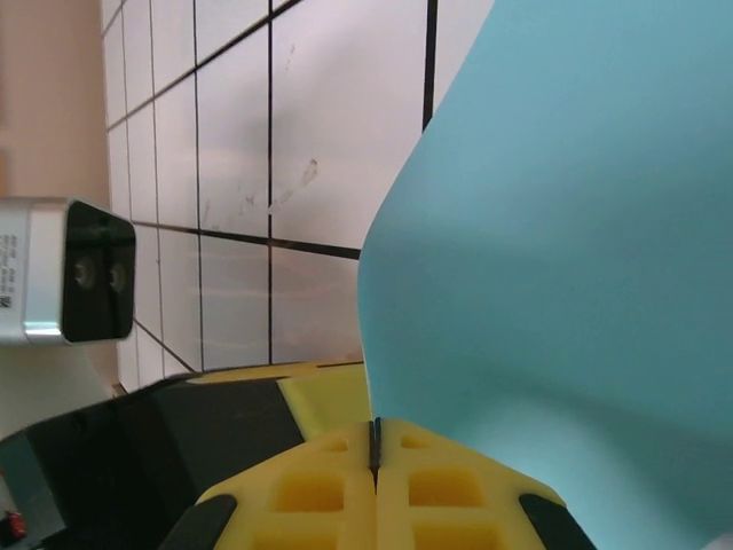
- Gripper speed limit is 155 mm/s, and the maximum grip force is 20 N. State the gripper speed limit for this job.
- The gripper speed limit is 155 mm/s.
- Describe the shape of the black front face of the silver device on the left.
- It is roughly rectangular with rounded corners.
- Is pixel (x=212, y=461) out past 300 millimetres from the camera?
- no
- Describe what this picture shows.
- A yellow gripper points toward a smooth light-blue surface beside white tiles with dark lines between them, with a silver and black device at the left.
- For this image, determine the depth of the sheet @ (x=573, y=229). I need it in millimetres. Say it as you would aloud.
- eighty-nine millimetres
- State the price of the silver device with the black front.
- Can't tell from the photo.
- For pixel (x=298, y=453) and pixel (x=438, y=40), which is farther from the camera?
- pixel (x=438, y=40)
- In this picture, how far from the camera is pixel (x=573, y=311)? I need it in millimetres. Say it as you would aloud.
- ninety millimetres
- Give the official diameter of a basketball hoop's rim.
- 18 inches (about 46 cm).
